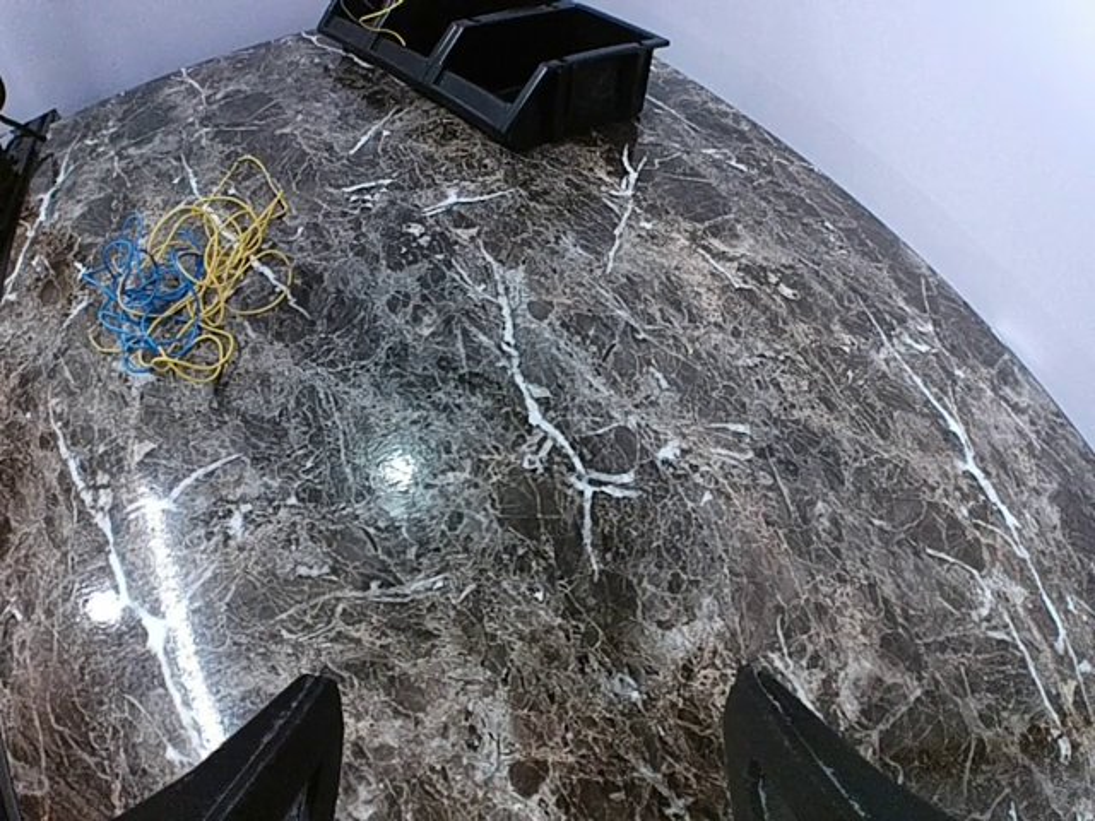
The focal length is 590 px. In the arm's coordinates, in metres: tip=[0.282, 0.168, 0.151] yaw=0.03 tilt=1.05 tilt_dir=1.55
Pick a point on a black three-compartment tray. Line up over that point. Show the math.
Black three-compartment tray: pixel (560, 93)
Where the gripper would land: (503, 742)
Gap right in the image ≈ 0.030 m
Gap up in the image ≈ 0.417 m
Image right, in the arm's axes = (cos(yaw), sin(yaw)) = (cos(0.03), sin(0.03)) = (1.000, 0.030)
Image up, in the arm's axes = (-sin(yaw), cos(yaw)) = (-0.030, 1.000)
Move = gap right * image right + gap up * image up = 0.030 * (1.000, 0.030) + 0.417 * (-0.030, 1.000) = (0.017, 0.418) m
New position = tip + move = (0.282, 0.168) + (0.017, 0.418) = (0.299, 0.586) m
Length of the move = sqrt(0.017^2 + 0.418^2) = 0.418 m
Already lined up (within 0.02 m)? 0.418 >= 0.02, so no
